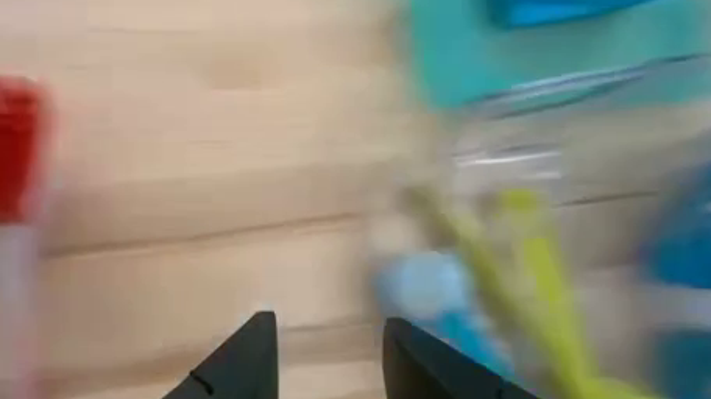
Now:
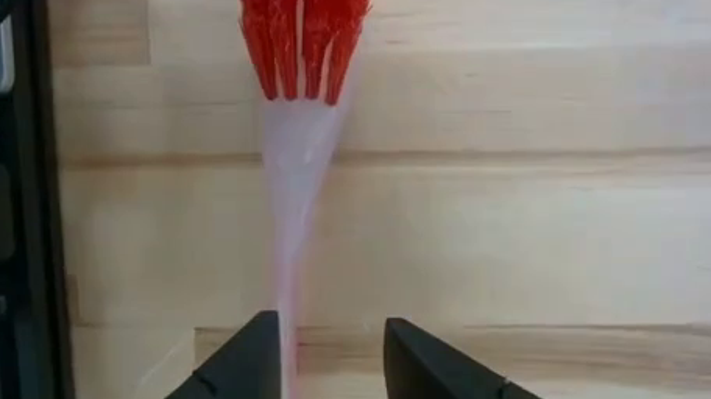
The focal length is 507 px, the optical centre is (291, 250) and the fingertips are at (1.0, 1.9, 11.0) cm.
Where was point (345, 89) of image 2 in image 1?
[39, 210]
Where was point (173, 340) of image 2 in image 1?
out of view
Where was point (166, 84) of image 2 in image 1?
out of view
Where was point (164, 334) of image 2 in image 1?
out of view
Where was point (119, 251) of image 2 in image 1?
out of view
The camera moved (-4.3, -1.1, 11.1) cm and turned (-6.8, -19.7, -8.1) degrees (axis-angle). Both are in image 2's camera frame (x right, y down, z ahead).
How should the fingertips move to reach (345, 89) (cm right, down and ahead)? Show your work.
In image 1: (39, 210)
Lens distortion: small
Without the rotation = (39, 210) rotated by (6.8, 19.7, 8.1) degrees = (239, 134)
Disparity in x = 239 − 345 = -106 px
Pixels from centre = 239 − 291 = -52 px
Depth = (focal length × move right − pixels from centre × move ahead) ÷ disparity = (507 × (-4.3) − (-52) × 11.1) ÷ (-106) = (-2180.1 − (-577.2)) ÷ (-106) = -1602.9 ÷ (-106) = 15.1 cm
Right of the camera = (x − centre x) × depth ÷ focal length = (345 − 291) × 15.1 ÷ 507 = 1.6 cm
Down from the camera = (y − centre y) × depth ÷ focal length = (89 − 250) × 15.1 ÷ 507 = -4.8 cm
From the fingertips = (right, down, depth) − fingertips = (1.6, -4.8, 15.1) − (1.0, 1.9, 11.0) = (0.6, -6.7, 4.1) cm
Would the fingertips close on that exact spot? no
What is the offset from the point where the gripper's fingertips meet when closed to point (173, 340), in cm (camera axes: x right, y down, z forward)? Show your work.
In image 1: out of view, so can't triangulate
Estimated depth ≈ 16.8 cm
Right of the camera = (x − centre x) × depth ÷ focal length = (173 − 291) × 16.8 ÷ 507 = -3.9 cm
Down from the camera = (y − centre y) × depth ÷ focal length = (340 − 250) × 16.8 ÷ 507 = 3.0 cm
From the fingertips = (right, down, depth) − fingertips = (-3.9, 3.0, 16.8) − (1.0, 1.9, 11.0) = (-4.9, 1.1, 5.8) cm
Would the fingertips close on that exact spot? no
